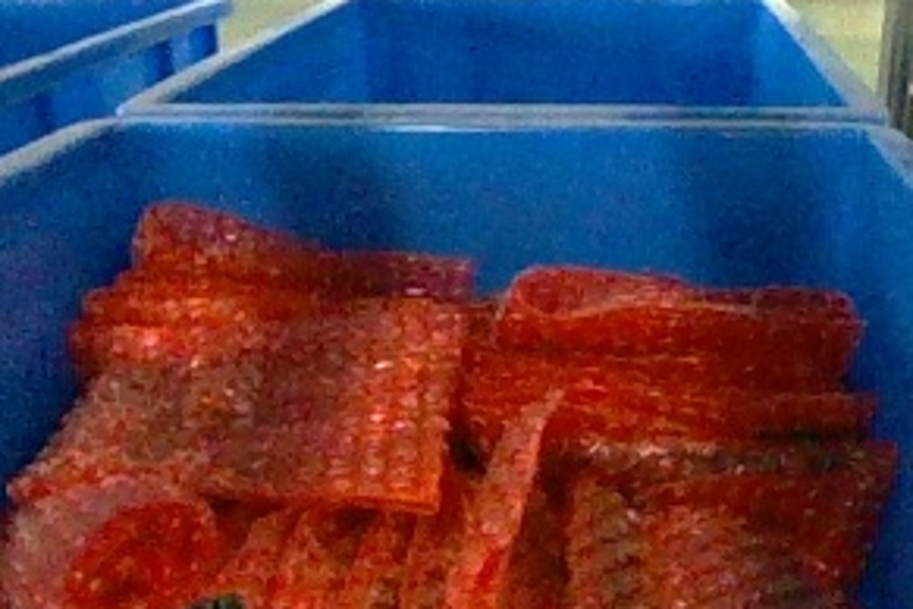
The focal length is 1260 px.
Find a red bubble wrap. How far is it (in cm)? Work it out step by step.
Pixel: (776, 337)
Edge pixels: (503, 311), (856, 344)
Span in pixels = √((856 - 503)² + (344 - 311)²) = 355 px
Real span ≈ 13.3 cm
Depth = focal length · real span / span in pixels = 1260 · 13.3 / 355 = 47.2 cm
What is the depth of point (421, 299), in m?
0.49
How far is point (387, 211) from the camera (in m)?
0.55
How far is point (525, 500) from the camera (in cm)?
38.1
